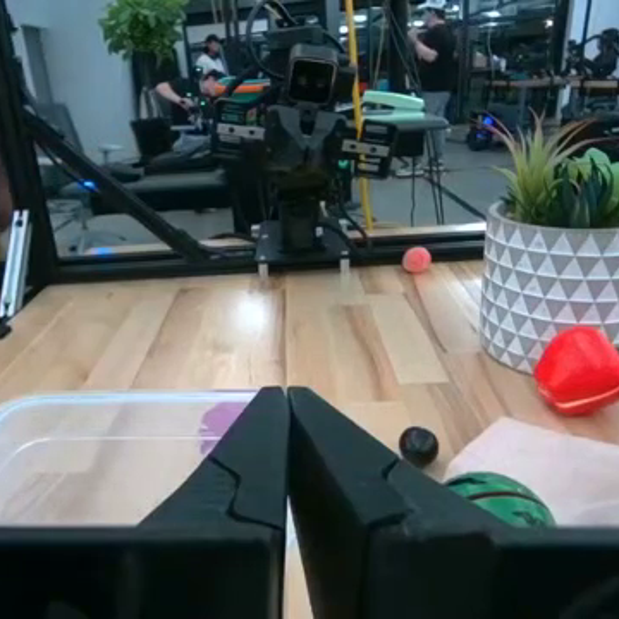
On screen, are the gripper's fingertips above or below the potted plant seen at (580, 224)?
below
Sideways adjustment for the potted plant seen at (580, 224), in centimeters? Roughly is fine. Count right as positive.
24
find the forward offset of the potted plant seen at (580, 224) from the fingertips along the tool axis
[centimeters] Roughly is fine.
31
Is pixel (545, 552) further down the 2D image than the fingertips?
yes
